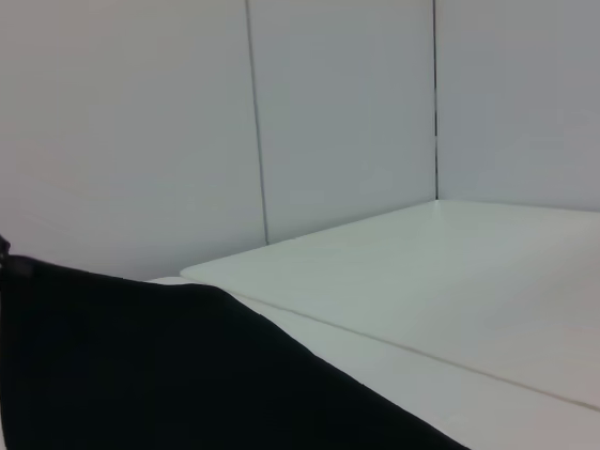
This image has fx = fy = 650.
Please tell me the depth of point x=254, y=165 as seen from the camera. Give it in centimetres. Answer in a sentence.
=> The camera is separated from point x=254, y=165 by 97.5cm.
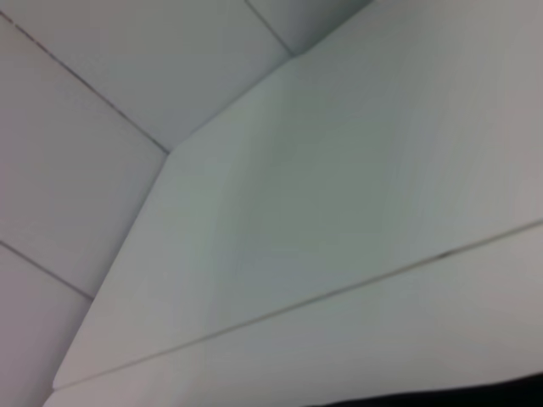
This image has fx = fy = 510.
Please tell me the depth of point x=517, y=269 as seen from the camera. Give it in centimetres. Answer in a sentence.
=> The camera is separated from point x=517, y=269 by 33.3cm.
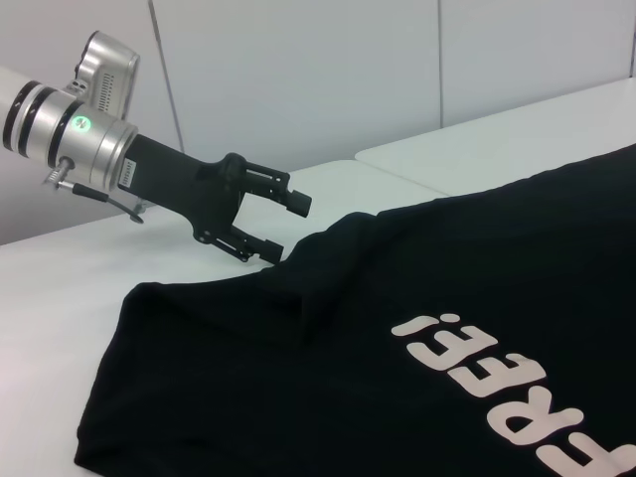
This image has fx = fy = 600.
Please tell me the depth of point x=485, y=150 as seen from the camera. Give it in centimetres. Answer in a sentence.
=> The camera is separated from point x=485, y=150 by 79.3cm.
